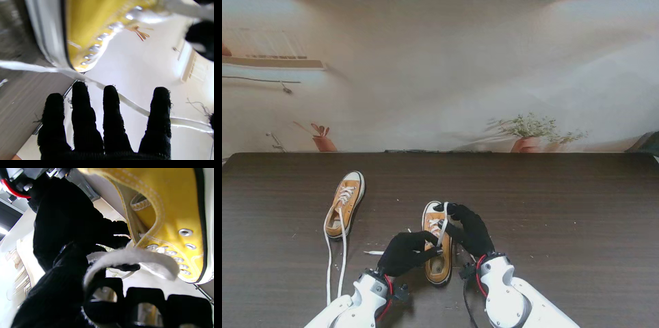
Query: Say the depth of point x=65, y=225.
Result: 15.3 cm.
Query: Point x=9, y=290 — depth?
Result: 72.7 cm.
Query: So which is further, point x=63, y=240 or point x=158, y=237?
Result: Point x=63, y=240.
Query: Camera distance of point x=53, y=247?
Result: 14.3 cm.
